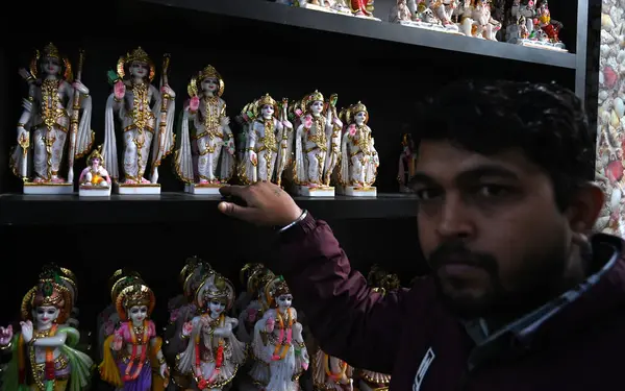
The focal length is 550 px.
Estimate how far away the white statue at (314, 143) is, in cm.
141.1
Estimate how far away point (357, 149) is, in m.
1.479
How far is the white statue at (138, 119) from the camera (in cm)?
125.0
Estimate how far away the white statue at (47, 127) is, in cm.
117.5
